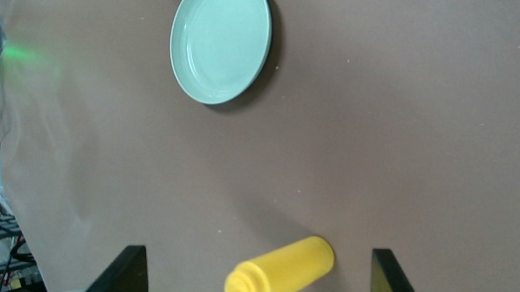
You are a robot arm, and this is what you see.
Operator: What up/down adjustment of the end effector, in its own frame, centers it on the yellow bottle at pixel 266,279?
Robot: Down: 11.4 centimetres.
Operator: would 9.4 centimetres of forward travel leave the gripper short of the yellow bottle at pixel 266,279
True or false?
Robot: True.
